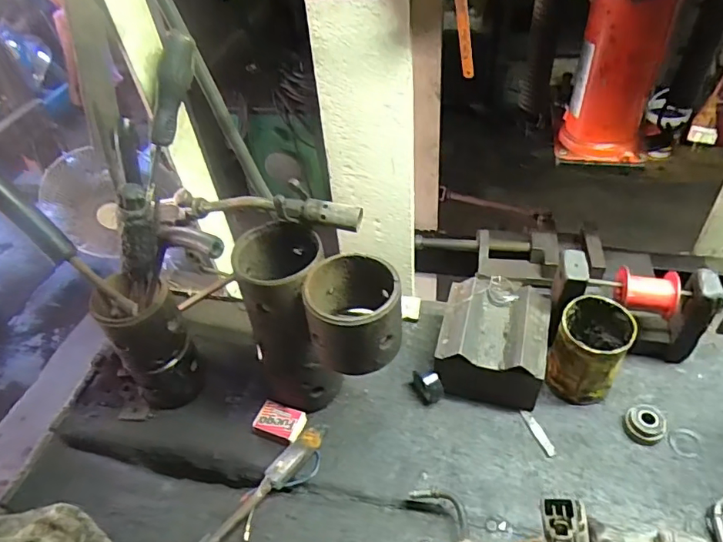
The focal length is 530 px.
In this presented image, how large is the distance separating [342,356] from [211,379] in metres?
0.302

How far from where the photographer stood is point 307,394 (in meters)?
0.617

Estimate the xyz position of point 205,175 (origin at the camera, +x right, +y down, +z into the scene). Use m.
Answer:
(-0.187, -0.114, 0.627)

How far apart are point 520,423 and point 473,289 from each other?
0.542ft

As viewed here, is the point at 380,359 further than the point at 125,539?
No

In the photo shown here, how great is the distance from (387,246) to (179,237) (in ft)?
1.483

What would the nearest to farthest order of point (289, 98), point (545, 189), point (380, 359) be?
point (380, 359) < point (289, 98) < point (545, 189)

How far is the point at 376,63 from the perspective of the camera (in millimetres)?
661

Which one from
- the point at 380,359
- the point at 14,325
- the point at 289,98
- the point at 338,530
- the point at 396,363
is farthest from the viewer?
the point at 14,325

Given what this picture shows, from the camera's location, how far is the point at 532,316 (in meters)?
0.606

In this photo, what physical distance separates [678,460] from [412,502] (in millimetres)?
291

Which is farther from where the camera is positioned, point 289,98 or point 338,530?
point 289,98

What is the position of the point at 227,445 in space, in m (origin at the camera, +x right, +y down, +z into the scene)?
(-0.162, 0.210, 0.634)

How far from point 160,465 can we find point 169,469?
1.4cm

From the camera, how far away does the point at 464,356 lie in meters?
0.583

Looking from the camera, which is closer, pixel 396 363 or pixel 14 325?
pixel 396 363

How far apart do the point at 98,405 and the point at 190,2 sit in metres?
1.672

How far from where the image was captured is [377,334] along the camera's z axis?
0.468 m

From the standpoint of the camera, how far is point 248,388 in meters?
0.684

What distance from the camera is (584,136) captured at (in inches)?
30.44

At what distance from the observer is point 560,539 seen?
24.2 cm

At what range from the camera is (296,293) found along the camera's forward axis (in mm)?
490

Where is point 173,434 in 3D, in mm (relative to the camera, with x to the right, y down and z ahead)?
(-232, 202, 648)
